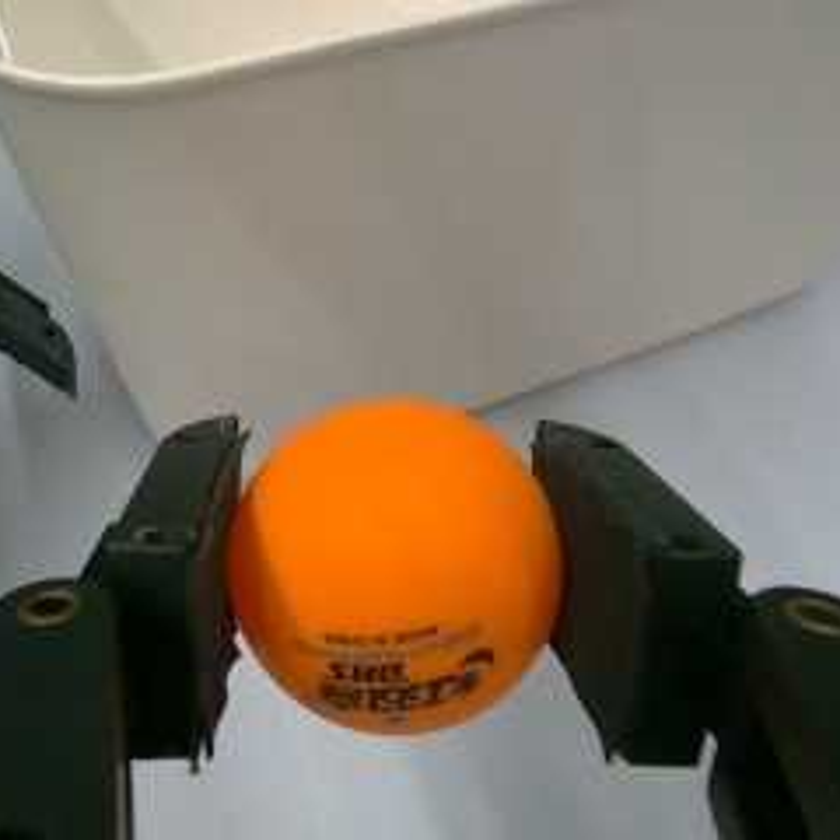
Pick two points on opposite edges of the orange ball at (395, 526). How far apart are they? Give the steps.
True span ≈ 3.8 cm
Edges: (395, 400), (395, 733)
Span in the image = 733 − 400 = 333 px
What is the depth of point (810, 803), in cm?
5.2
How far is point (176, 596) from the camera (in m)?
0.07
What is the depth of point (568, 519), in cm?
8.7
